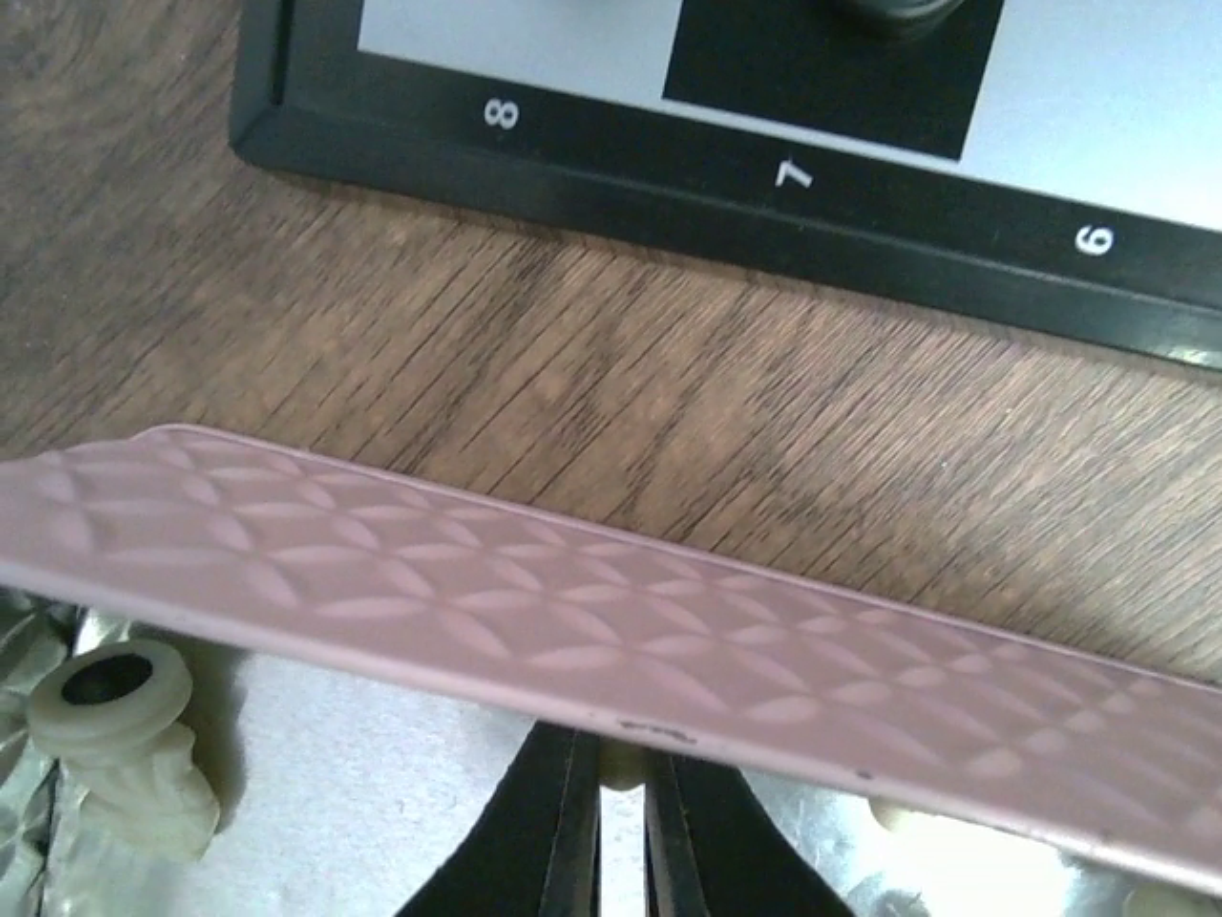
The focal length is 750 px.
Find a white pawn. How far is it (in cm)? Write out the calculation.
Position in the image: (104, 711)
Edge pixels: (98, 651), (141, 848)
Apparent span = √((141 - 98)² + (848 - 651)²) = 202 px
Physical span ≈ 2.8 cm
Distance from the camera = focal length × physical span / apparent span = 750 × 2.8 / 202 = 10.4 cm
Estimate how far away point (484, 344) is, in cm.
10.0
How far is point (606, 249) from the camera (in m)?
0.097
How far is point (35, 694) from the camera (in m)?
0.098
